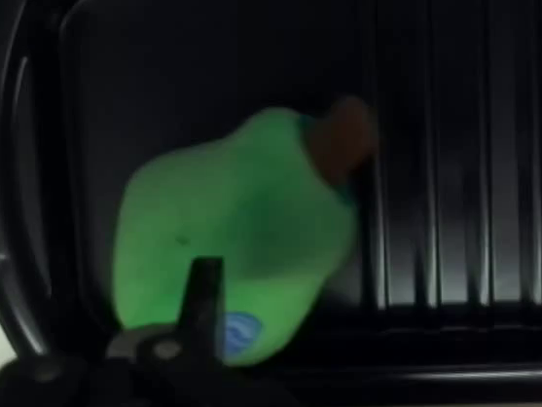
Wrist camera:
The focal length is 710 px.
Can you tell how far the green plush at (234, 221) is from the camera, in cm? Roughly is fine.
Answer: I'd estimate 20cm.
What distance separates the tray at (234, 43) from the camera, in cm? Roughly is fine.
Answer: I'd estimate 24cm.
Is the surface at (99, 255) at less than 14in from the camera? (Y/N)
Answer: Y
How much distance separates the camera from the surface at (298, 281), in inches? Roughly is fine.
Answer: About 8in from the camera.
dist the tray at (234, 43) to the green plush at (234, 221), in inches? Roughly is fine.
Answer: It comes to 3in.
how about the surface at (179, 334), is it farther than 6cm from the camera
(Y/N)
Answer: Y
